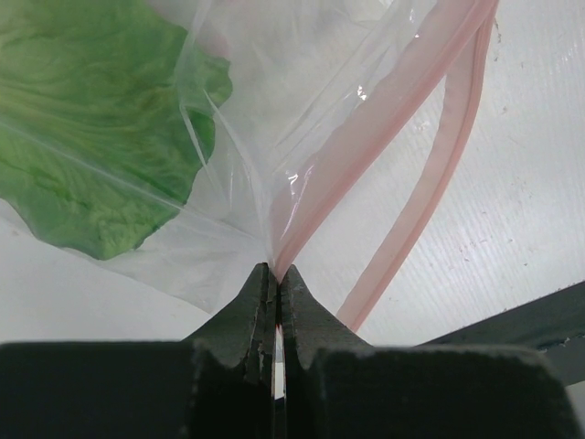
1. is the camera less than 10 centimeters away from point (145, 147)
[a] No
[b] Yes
a
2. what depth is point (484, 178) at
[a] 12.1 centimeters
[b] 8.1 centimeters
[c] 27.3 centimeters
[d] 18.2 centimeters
c
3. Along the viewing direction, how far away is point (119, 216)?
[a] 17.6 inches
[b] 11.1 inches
b
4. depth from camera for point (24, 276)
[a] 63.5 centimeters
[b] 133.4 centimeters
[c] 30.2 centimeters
c
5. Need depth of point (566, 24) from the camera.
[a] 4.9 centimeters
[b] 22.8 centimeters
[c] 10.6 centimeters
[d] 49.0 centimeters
b
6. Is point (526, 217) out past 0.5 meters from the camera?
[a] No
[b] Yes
a
